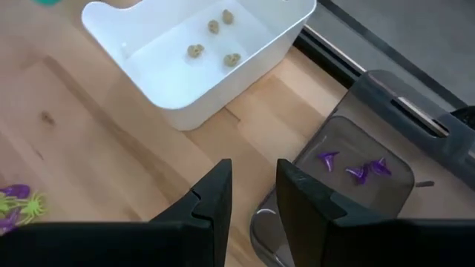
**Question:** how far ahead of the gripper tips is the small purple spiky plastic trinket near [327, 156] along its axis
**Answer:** 14.5 centimetres

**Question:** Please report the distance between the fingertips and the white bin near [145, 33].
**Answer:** 24.7 centimetres

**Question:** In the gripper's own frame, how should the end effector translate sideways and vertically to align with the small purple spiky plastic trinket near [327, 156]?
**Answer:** 9.0 centimetres right and 6.3 centimetres down

